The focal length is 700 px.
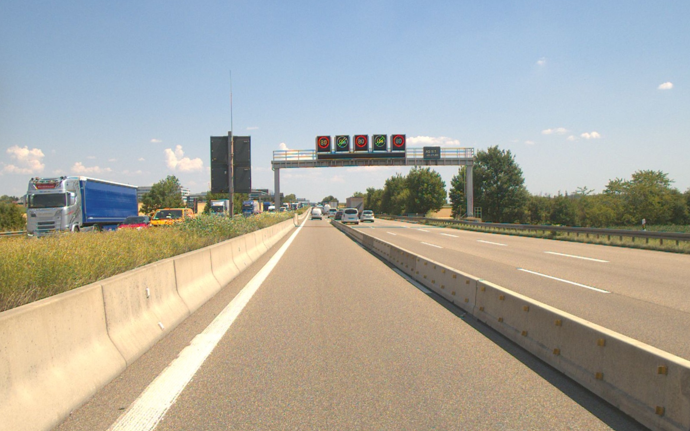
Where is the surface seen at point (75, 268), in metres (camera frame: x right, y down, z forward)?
(-2.73, 0.52, 7.03)

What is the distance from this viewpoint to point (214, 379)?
6.46 meters

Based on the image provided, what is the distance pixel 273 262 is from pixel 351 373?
15.2 metres

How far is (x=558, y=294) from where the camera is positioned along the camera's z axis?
13713mm

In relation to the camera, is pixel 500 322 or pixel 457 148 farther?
pixel 457 148

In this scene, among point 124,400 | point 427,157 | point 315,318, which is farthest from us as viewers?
point 427,157

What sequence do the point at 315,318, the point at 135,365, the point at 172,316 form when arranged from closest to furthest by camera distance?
the point at 135,365, the point at 172,316, the point at 315,318

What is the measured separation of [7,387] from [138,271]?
3.70 metres

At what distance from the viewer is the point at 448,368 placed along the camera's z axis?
709 centimetres

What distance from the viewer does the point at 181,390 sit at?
19.9 ft

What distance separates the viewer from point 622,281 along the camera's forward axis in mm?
16577

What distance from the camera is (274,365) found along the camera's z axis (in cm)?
703

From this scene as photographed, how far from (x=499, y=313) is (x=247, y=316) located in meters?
3.61

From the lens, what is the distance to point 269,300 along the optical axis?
12.3 metres

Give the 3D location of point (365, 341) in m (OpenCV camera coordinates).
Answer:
(0.25, 1.45, 8.43)

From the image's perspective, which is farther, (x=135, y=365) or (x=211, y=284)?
(x=211, y=284)

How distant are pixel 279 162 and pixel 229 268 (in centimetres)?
5628

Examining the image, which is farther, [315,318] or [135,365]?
[315,318]

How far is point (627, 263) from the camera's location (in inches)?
871

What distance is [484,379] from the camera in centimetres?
658

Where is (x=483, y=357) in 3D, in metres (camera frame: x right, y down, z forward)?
(1.47, 1.45, 7.50)

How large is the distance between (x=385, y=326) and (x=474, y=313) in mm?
1783

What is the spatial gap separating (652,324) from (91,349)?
7639 millimetres
